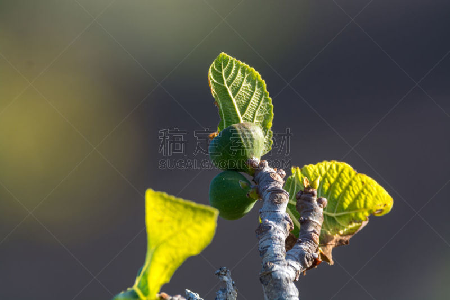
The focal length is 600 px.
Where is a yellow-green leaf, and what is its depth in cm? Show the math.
Location: (341, 201)
Edges: (286, 182), (386, 213)
Span in the image = √((386 - 286)² + (213 - 182)²) = 105 px
Physical span ≈ 4.5 cm
Depth = focal length · physical span / span in the image = 600 · 4.5 / 105 = 25.7 cm
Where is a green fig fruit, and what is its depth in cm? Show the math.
Location: (237, 146)
Edges: (212, 161), (262, 131)
Span in the image = √((262 - 212)² + (161 - 131)²) = 58 px
Physical span ≈ 2.5 cm
Depth = focal length · physical span / span in the image = 600 · 2.5 / 58 = 25.9 cm
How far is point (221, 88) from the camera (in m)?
0.274
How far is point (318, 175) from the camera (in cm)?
26.3
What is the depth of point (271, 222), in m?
0.212
